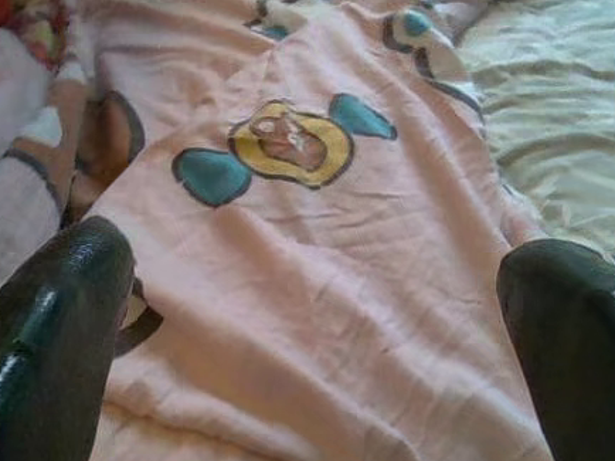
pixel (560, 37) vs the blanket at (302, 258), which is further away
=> Pixel (560, 37)
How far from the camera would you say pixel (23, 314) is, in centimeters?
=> Roughly 6.6 cm
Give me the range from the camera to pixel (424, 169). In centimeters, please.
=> Roughly 35.5 cm
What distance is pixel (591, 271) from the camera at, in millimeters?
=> Roughly 82 mm
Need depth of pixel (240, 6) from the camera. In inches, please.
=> Roughly 22.5 in
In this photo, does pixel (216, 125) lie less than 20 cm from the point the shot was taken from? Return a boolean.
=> False
